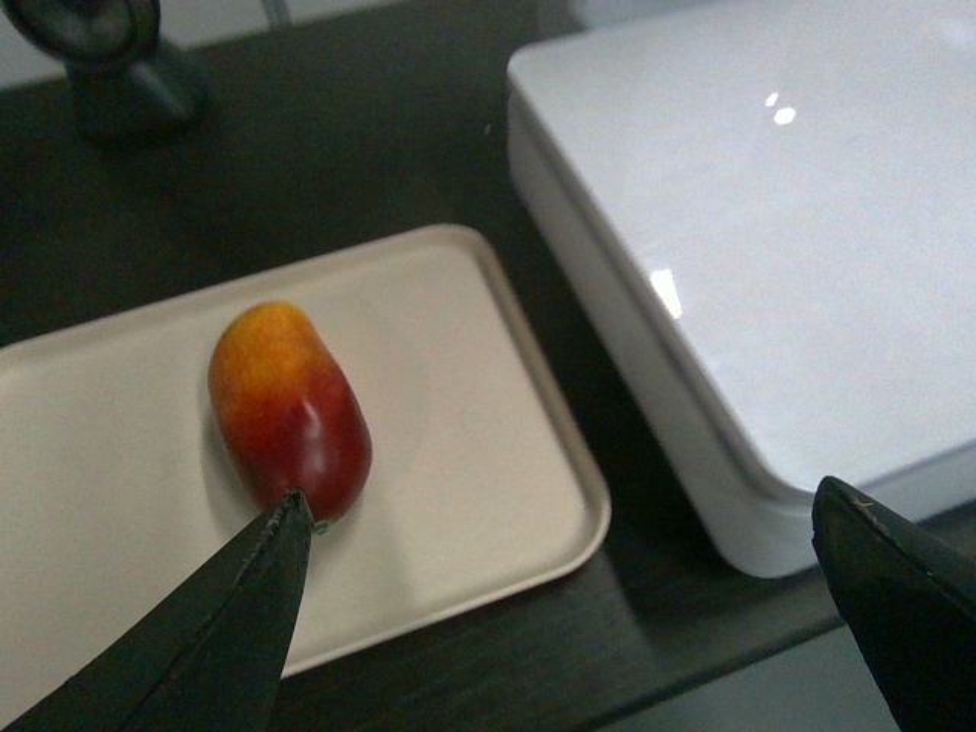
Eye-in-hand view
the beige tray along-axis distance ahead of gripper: 134mm
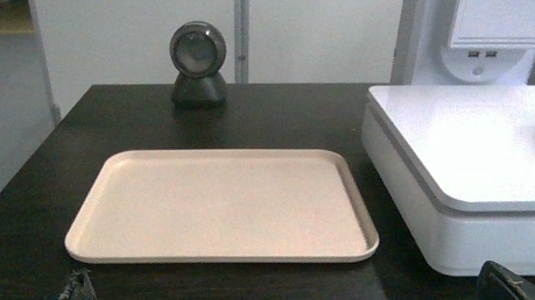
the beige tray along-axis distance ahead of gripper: 372mm
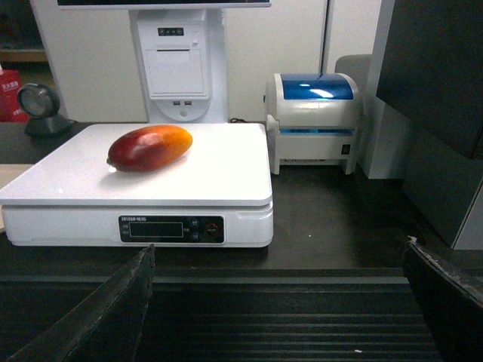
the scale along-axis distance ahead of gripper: 232mm
